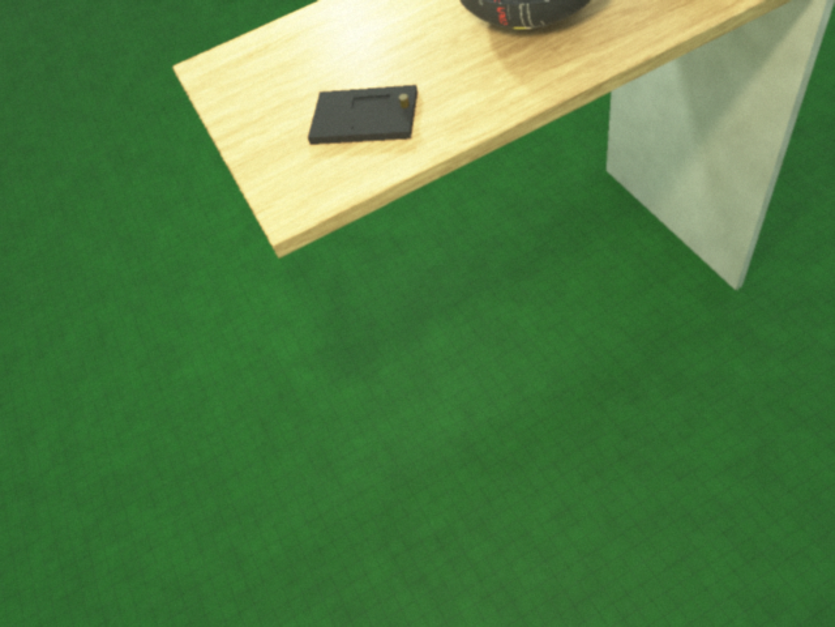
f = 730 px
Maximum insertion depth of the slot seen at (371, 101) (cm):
0.3 centimeters
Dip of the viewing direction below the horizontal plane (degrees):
54°
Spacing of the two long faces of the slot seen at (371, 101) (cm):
2.6 centimeters
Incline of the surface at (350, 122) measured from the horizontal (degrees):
0°
